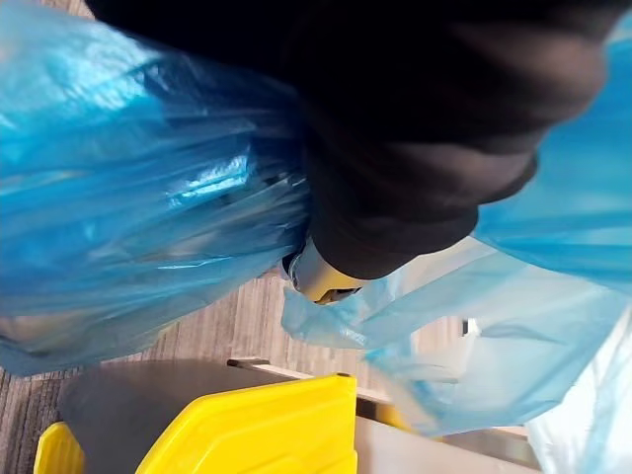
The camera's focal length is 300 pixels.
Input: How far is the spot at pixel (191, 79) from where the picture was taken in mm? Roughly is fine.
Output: 79
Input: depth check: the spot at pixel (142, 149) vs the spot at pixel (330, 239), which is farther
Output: spot at pixel (330, 239)
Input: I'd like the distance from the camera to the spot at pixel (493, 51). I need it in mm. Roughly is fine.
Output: 49
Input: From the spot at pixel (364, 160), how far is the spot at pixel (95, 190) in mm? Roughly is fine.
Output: 72
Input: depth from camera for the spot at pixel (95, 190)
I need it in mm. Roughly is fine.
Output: 80
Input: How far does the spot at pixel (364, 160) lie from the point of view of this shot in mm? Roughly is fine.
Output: 73
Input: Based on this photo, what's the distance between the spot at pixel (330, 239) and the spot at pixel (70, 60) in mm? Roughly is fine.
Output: 80
